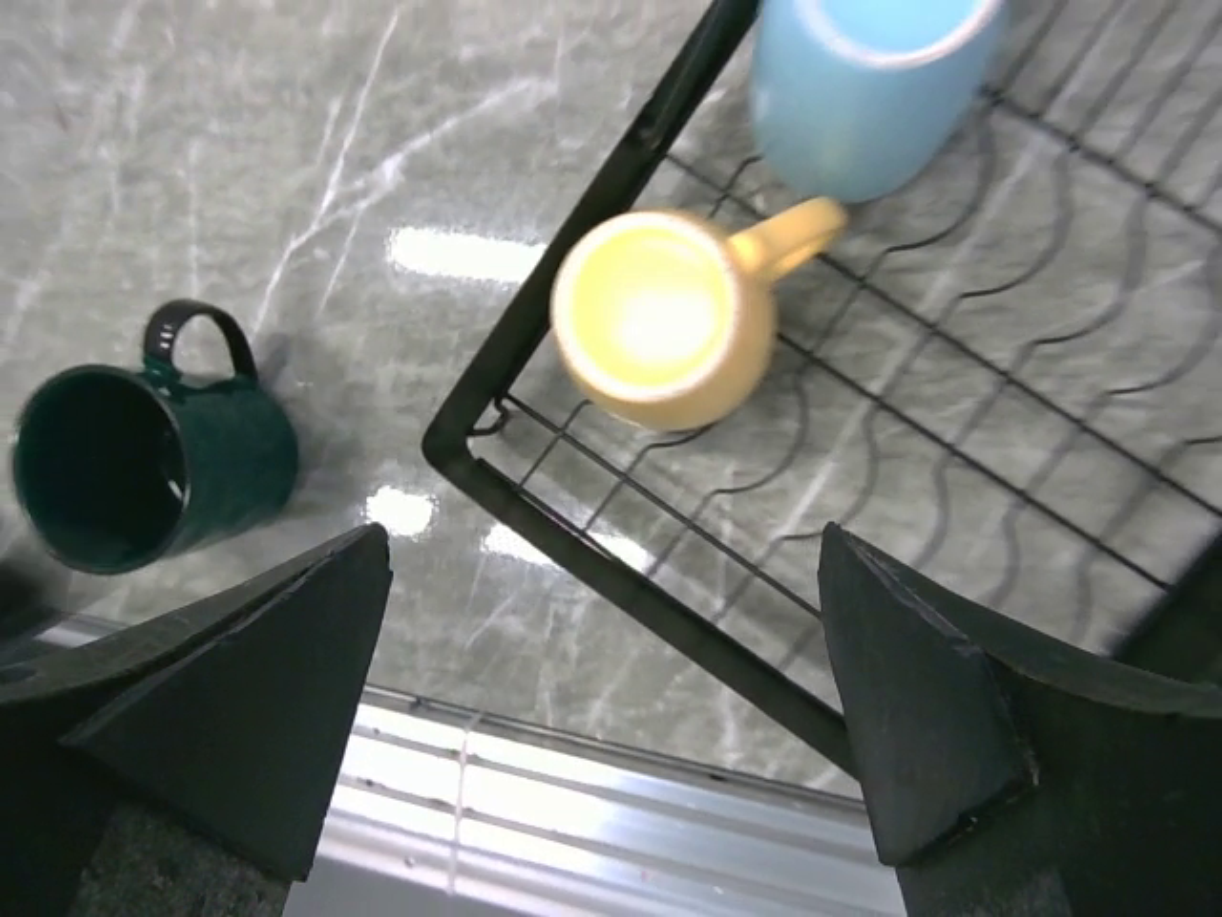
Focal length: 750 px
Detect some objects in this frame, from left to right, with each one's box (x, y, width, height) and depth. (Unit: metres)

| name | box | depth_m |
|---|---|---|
| dark green mug | [13, 300, 285, 273] | 0.359 |
| black wire dish rack | [424, 0, 798, 774] | 0.326 |
| yellow mug | [550, 199, 296, 233] | 0.222 |
| light blue mug | [750, 0, 256, 203] | 0.222 |

